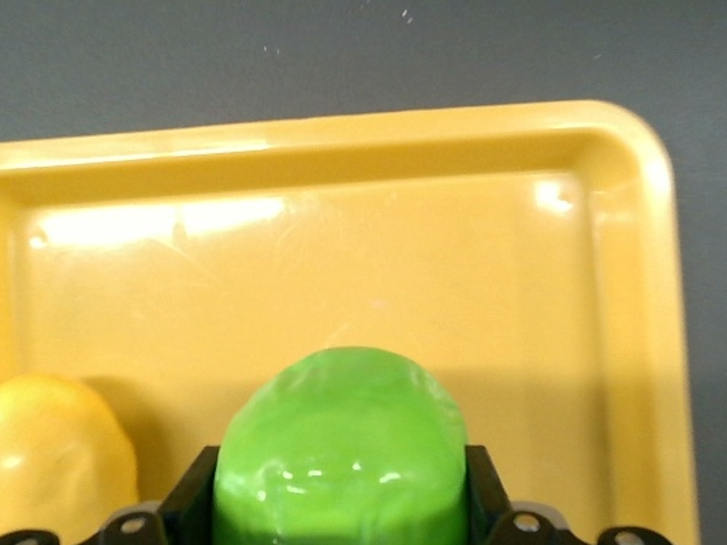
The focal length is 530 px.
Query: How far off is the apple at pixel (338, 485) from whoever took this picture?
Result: 122 millimetres
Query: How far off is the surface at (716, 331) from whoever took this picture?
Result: 254 millimetres
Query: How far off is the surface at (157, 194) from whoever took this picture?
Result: 259 millimetres
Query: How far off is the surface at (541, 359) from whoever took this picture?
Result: 254 millimetres
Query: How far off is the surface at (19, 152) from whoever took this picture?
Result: 228 millimetres
